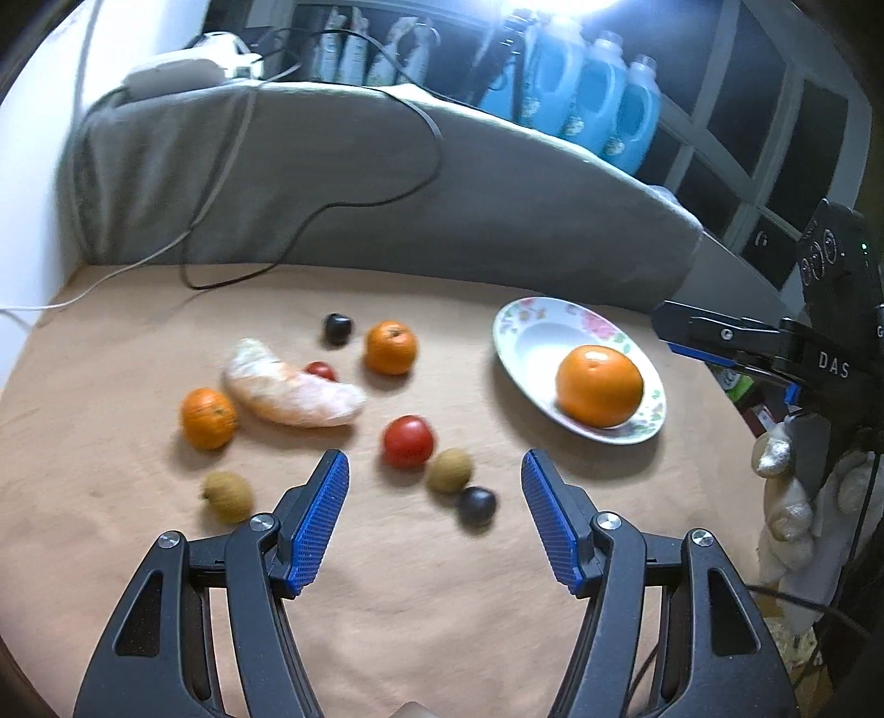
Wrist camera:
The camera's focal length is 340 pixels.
need width of the tomato at column 409, row 442
Report lengths in mm. No need to be exact. Format: JSON
Answer:
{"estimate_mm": 31}
How far off is the big orange at column 600, row 387 from whoever took this picture? Report lengths in mm. No need to be exact. Format: JSON
Answer:
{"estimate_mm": 227}
Estimate the true distance between the tan blanket at column 434, row 614 and the tomato at column 409, row 442. Report lengths in mm. No need to be exact. Format: JSON
Answer:
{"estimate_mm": 99}
Which is at less depth: the brownish-green round fruit at column 228, row 495 or the tomato at column 409, row 442? Format: JSON
Answer:
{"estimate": "brownish-green round fruit"}
Depth estimate for the tan blanket, please. Report lengths in mm. No need to be exact. Format: JSON
Answer:
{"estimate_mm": 140}
